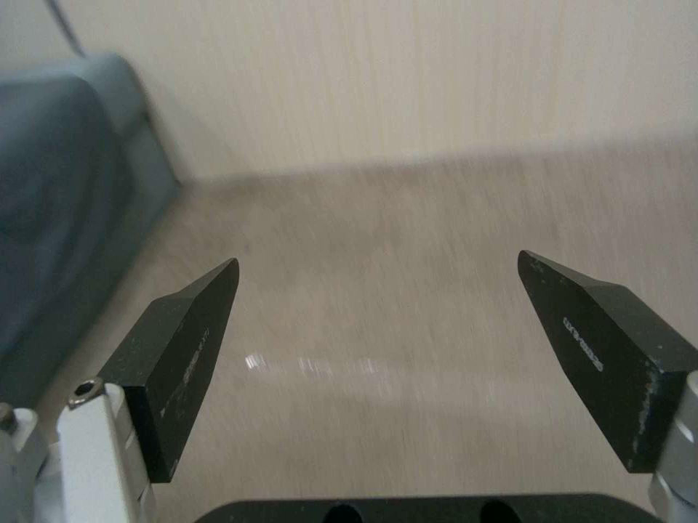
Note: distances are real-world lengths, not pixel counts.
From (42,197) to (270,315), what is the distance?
0.429 meters

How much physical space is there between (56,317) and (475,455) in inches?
30.02

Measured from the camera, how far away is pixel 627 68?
2.051ft

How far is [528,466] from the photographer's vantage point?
0.430 metres

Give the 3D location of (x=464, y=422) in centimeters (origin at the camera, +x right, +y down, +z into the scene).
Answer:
(15.7, 16.4, 48.0)

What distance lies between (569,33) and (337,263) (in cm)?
52.4

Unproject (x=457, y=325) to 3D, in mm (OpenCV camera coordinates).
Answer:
(176, 76, 573)

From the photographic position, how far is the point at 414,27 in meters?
0.673

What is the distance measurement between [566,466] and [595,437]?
1.98 inches

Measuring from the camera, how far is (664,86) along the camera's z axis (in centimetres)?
62.6

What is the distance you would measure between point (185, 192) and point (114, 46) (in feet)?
1.010

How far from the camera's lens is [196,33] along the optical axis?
2.547 ft

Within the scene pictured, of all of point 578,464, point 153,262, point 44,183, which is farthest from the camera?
point 153,262

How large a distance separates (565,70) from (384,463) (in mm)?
614

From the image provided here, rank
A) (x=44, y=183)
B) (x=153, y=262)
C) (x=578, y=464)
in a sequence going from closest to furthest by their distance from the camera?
(x=578, y=464)
(x=44, y=183)
(x=153, y=262)

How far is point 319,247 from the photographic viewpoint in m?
0.762

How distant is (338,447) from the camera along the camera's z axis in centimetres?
49.5

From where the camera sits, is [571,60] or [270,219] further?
[270,219]

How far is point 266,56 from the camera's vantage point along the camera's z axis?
2.525 feet

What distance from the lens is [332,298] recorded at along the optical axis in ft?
2.183

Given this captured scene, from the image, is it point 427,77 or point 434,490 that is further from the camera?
point 427,77

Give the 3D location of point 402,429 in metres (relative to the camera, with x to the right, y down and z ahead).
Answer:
(0.074, 0.175, 0.492)

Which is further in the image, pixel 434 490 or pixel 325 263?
pixel 325 263
